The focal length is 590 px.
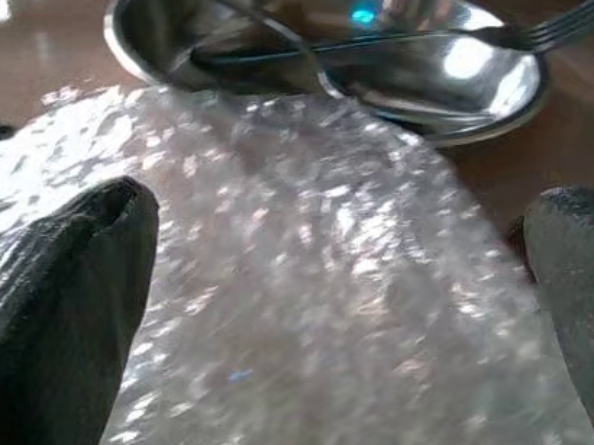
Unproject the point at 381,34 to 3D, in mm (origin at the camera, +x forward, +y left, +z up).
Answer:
(246, -37, 82)

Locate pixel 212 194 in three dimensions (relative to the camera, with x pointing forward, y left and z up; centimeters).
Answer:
(13.7, 2.0, 0.7)

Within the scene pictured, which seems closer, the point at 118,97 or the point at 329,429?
the point at 329,429

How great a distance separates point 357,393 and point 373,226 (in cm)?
4.0

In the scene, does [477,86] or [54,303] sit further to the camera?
[477,86]

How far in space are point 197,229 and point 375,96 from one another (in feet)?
0.431

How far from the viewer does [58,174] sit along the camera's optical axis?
0.463 feet

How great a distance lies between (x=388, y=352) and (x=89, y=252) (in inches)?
2.34

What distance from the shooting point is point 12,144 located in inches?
5.97

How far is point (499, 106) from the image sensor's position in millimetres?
215

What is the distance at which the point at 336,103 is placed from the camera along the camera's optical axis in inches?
6.10

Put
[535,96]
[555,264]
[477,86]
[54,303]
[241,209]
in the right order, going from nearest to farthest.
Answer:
[54,303] → [555,264] → [241,209] → [535,96] → [477,86]

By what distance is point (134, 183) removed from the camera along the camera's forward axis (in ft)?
0.314

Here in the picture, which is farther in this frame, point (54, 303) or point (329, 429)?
point (329, 429)

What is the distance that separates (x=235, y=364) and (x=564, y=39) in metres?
0.185

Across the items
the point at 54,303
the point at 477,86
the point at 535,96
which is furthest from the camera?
the point at 477,86

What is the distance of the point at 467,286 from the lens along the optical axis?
0.398 feet

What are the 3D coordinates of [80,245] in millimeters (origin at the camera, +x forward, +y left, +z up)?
(73, 27, -3)

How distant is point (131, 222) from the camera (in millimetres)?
88

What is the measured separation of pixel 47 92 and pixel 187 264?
13.8 cm

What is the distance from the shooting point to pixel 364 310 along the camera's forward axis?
115mm

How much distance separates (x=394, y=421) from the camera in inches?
3.94
